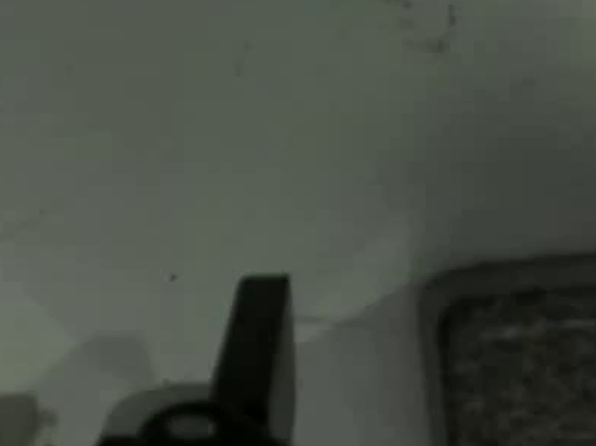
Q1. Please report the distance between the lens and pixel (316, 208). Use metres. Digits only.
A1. 0.183

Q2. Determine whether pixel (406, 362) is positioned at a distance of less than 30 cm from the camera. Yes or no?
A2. Yes

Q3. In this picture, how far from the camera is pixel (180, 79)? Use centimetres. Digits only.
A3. 18.5

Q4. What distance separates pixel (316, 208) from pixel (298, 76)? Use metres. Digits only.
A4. 0.022

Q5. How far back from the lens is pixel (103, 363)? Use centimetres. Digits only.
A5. 18.6

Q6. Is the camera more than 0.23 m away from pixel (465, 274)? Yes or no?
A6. No

